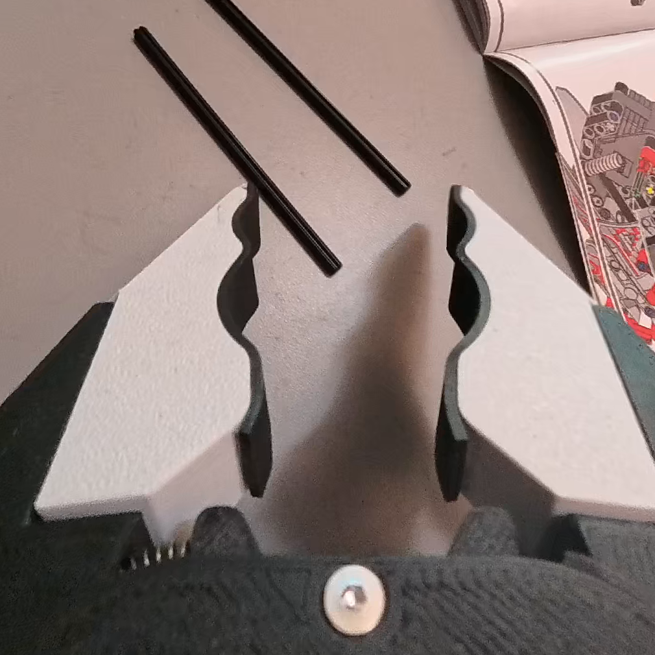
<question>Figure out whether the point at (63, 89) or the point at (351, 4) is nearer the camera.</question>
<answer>point at (63, 89)</answer>
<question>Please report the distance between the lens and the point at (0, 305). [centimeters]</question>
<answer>13.5</answer>
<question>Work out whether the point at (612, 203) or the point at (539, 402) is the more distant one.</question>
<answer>point at (612, 203)</answer>
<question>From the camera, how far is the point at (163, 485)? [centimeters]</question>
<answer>6.9</answer>
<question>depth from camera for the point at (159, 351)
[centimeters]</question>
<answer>8.5</answer>
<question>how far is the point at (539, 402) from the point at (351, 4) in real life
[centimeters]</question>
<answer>15.8</answer>
